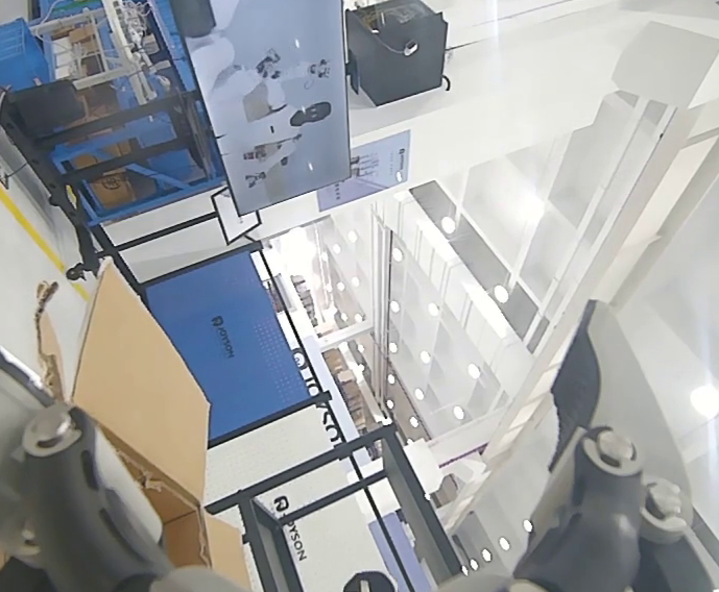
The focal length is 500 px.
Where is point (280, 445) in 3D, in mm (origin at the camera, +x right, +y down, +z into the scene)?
(-516, 973, 3250)

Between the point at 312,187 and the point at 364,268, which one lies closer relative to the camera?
the point at 312,187

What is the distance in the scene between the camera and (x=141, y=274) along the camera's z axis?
377.8cm

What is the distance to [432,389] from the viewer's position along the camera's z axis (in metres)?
7.444

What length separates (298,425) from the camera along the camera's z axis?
329.9cm

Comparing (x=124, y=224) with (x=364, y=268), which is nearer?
(x=124, y=224)

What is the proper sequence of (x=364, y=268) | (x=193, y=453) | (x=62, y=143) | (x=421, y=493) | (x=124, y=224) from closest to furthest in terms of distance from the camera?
(x=193, y=453) < (x=421, y=493) < (x=62, y=143) < (x=124, y=224) < (x=364, y=268)

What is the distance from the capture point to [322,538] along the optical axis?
2.945 m

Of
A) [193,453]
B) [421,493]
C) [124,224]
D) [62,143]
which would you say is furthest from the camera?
[124,224]

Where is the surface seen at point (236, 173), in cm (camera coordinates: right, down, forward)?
(-72.4, -72.0, 290.3)

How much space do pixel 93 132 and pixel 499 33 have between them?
10.347 feet

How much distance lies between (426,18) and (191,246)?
92.09 inches

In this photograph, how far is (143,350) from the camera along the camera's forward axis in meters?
0.425

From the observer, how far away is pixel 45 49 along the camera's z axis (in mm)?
2946

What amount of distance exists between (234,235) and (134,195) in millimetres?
689

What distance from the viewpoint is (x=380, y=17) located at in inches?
135.07

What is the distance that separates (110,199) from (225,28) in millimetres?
1397

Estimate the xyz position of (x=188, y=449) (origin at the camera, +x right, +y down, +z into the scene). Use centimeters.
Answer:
(-18.0, 16.2, 52.1)

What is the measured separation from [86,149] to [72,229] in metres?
0.603

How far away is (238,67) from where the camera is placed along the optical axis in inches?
97.56

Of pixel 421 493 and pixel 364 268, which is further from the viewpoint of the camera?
pixel 364 268

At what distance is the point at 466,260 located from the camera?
21.599 feet

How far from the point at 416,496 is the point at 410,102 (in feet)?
10.914
